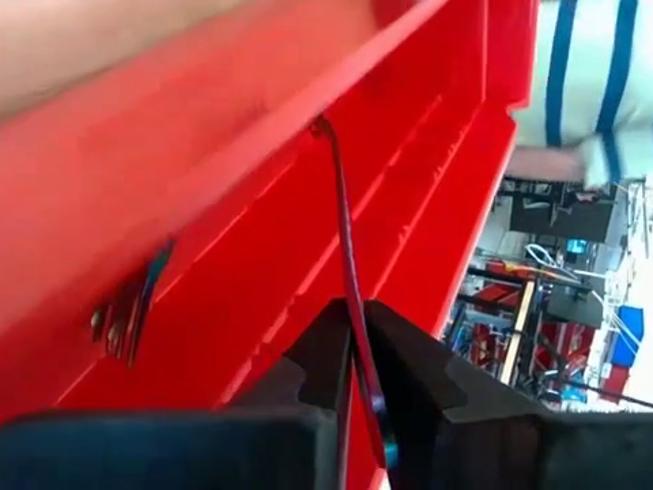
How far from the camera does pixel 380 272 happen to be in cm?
16.3

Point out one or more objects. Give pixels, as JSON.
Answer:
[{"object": "thin iridescent utensil", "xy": [344, 259]}]

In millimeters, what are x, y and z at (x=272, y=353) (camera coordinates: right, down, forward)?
(-17, 34, 140)

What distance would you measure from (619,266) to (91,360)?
4973 mm

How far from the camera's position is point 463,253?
0.547 ft

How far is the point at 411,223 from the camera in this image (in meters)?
0.182

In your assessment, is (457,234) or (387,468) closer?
(387,468)

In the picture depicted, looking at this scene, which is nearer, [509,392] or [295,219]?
[509,392]

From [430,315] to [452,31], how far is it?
17.5 cm

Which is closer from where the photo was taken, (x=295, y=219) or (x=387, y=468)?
(x=387, y=468)

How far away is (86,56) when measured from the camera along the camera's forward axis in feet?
0.426

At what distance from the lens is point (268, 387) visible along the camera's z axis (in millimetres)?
64

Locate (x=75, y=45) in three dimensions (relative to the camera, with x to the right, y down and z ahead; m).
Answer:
(-0.073, -0.058, 0.126)

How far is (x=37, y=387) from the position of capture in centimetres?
12.6

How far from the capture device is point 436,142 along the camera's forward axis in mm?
230

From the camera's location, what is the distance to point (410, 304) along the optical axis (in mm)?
150

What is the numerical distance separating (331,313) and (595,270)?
4.837 metres

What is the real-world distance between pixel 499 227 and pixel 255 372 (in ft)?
17.155
